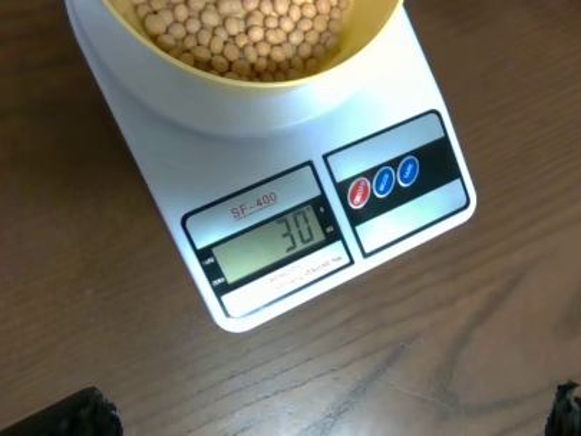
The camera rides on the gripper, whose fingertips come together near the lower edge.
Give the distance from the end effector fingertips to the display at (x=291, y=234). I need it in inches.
About 5.5 inches straight-line.

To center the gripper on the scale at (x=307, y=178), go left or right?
I'd say left.

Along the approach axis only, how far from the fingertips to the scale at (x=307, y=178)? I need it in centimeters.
The scale at (x=307, y=178): 14.7 centimeters.

